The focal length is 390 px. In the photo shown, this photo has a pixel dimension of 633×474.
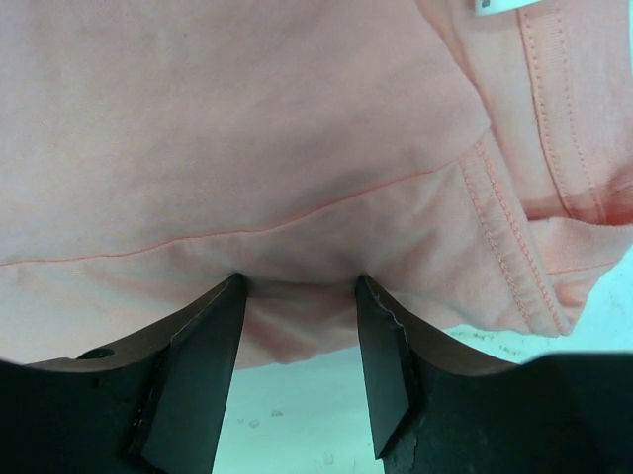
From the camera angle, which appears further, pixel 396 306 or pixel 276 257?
pixel 276 257

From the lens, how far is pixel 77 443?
5.2cm

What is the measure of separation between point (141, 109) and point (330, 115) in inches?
2.32

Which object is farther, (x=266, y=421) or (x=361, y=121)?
(x=266, y=421)

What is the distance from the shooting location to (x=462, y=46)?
11.1cm

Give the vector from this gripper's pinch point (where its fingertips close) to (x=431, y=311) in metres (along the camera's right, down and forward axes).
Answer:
(0.052, 0.011, 0.005)

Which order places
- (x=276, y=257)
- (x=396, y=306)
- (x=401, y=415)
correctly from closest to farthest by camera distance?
(x=401, y=415), (x=396, y=306), (x=276, y=257)

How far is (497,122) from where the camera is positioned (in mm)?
122

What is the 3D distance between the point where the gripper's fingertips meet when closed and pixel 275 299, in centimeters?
1.3

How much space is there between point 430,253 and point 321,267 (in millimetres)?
40

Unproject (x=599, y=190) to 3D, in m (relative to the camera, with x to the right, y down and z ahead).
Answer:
(0.096, -0.018, 0.130)

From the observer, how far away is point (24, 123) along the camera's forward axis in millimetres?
120

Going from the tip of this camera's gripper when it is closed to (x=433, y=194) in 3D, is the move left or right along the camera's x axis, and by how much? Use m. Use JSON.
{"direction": "right", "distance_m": 0.045}

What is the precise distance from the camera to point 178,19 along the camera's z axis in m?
0.107

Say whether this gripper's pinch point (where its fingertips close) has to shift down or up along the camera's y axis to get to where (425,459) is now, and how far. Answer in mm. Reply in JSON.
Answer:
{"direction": "down", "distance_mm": 21}

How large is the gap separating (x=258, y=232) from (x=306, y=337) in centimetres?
5.3

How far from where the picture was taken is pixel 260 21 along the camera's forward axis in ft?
0.354

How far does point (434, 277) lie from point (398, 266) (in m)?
0.014

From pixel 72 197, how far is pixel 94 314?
0.055 m

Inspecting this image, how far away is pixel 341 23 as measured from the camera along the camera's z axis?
10.8 cm

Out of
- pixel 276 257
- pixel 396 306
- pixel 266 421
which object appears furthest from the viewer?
pixel 266 421

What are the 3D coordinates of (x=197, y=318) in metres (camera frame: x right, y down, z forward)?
(-0.030, 0.019, 0.098)

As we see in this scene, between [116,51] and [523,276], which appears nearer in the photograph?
[116,51]

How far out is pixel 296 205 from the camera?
132 millimetres

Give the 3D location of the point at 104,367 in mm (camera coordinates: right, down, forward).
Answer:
(-33, 20, 60)

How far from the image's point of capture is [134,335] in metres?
0.088

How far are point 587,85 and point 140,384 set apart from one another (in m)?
0.139
